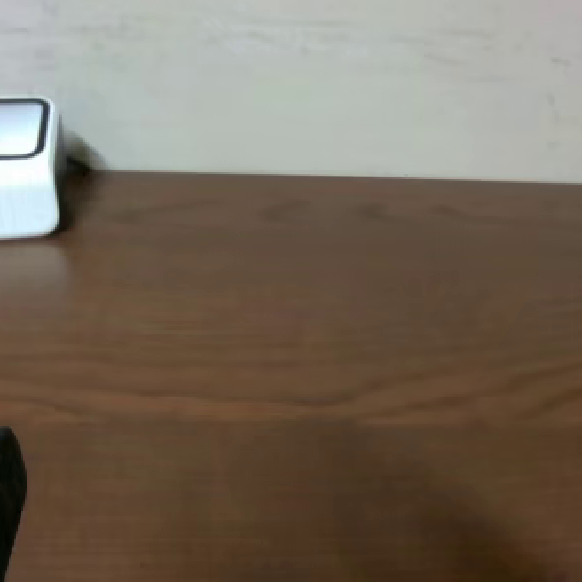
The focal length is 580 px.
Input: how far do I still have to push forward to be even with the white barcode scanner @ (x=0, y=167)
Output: approximately 36.7 centimetres
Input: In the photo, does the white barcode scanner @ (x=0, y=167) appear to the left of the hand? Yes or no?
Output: yes
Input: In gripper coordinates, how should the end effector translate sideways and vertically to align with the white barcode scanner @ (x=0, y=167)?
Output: 24.3 centimetres to the left, 5.0 centimetres down
